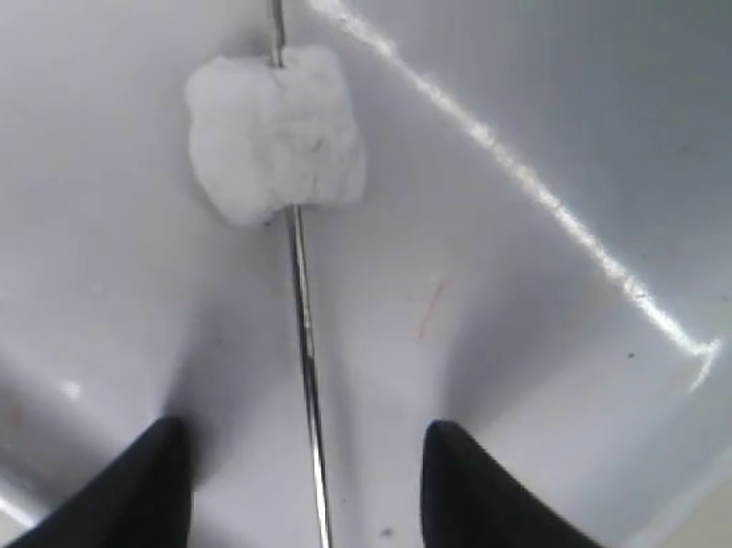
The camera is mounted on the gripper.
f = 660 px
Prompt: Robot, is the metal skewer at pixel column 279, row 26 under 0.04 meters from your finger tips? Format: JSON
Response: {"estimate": false}

